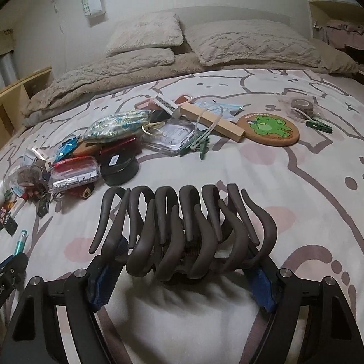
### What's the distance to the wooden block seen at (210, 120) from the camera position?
approx. 223 mm

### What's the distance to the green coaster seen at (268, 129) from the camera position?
approx. 218 mm

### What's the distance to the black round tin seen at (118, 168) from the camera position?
approx. 192 mm

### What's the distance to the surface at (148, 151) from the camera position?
approx. 232 mm

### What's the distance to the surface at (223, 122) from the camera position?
approx. 222 mm

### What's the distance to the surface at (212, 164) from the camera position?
approx. 189 mm

